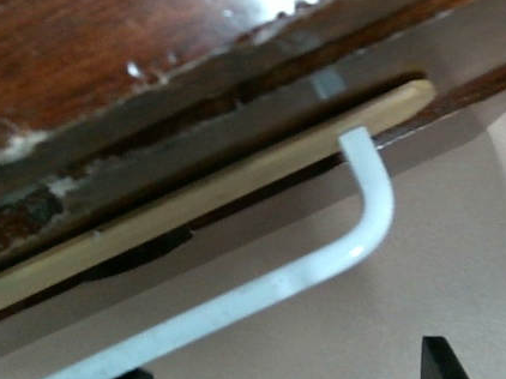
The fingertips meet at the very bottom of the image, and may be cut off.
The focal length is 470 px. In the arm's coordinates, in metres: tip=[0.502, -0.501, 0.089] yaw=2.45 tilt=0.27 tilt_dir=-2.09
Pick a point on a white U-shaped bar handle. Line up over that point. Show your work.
White U-shaped bar handle: pixel (323, 264)
Going straight down, the gripper lands at: (305, 325)
Offset right in the picture ≈ 0.016 m
Offset up in the picture ≈ 0.033 m
Picture right, in the arm's axes = (cos(yaw), sin(yaw)) = (cos(2.45), sin(2.45)) = (-0.770, 0.638)
Picture up, in the arm's axes = (-sin(yaw), cos(yaw)) = (-0.638, -0.770)
Move = offset right · picture right + offset up · picture up = 0.016 · (-0.770, 0.638) + 0.033 · (-0.638, -0.770) = (-0.033, -0.015) m
Target = tip + move = (0.502, -0.501) + (-0.033, -0.015) = (0.469, -0.516) m
Length of the move = √((-0.033)² + (-0.015)²) = 0.036 m
Lined up to begin with (within 0.02 m)? 0.036 ≥ 0.02, so no
